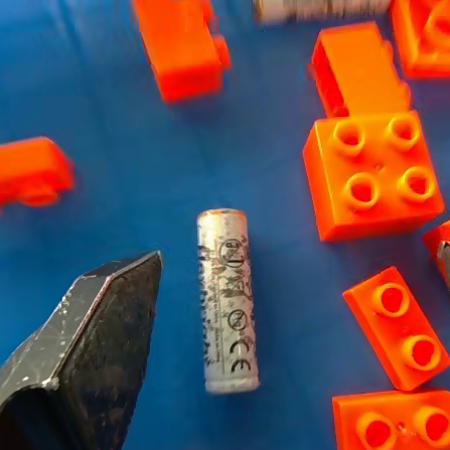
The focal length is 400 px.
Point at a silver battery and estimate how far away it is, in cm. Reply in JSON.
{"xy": [227, 299], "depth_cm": 10.4}
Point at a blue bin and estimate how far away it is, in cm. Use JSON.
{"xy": [66, 81], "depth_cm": 12.6}
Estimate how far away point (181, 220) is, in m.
0.12
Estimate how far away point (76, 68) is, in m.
0.13
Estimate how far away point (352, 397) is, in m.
0.11
